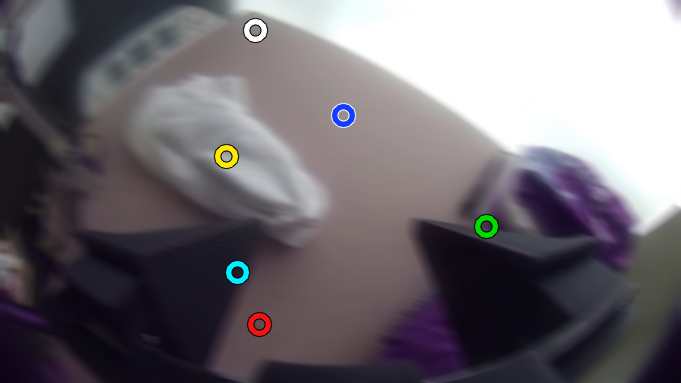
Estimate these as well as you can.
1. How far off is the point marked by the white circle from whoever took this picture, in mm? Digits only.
617
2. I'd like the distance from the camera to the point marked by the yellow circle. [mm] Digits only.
307
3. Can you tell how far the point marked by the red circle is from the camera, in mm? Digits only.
257
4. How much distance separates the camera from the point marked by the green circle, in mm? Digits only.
303
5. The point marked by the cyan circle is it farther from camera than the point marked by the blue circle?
no
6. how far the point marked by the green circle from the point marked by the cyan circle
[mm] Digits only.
339
